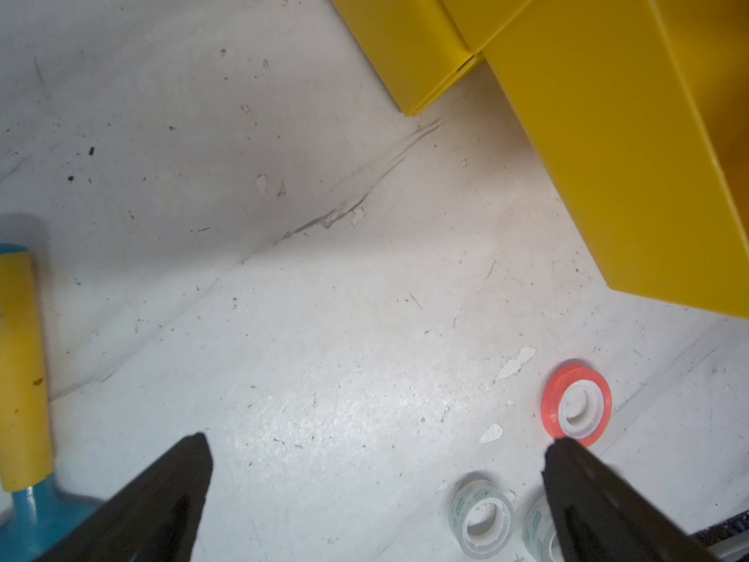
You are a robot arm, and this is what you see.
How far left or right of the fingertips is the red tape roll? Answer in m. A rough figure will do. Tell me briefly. I'd say 0.14 metres right.
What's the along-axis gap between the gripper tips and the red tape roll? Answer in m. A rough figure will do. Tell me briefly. The red tape roll is 0.12 metres ahead.
